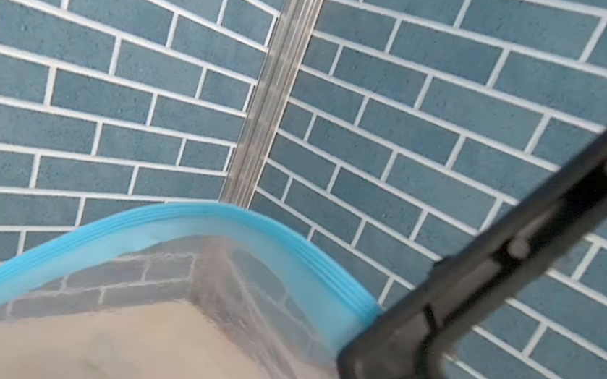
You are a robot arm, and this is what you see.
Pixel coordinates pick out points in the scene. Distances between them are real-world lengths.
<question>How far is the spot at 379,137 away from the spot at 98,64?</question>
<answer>331 mm</answer>
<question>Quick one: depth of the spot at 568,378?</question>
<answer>492 mm</answer>
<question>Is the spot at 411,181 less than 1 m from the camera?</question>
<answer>yep</answer>
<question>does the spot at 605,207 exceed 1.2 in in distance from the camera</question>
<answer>yep</answer>
